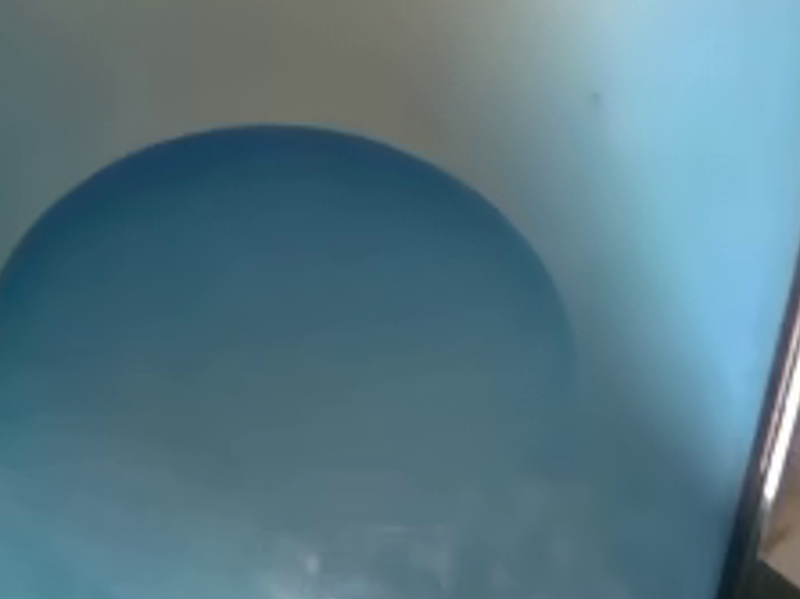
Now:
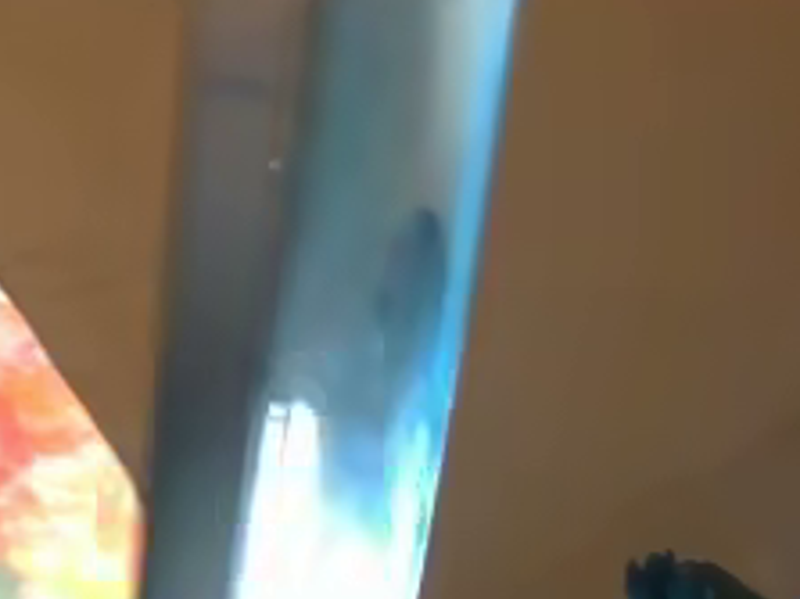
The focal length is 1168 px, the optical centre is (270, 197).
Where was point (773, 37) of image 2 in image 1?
out of view
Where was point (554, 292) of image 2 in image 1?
hidden
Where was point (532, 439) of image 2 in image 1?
hidden
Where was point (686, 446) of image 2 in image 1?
hidden
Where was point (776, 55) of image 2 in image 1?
out of view
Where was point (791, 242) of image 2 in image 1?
out of view
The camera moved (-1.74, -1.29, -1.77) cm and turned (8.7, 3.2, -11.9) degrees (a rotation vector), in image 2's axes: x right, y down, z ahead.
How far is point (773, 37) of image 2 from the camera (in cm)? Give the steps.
Same point in image 1: out of view, so can't triangulate
Depth by eye ≈ 85.5 cm
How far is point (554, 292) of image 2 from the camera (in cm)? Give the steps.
Same point in image 1: hidden, so can't triangulate
Depth by eye ≈ 91.8 cm
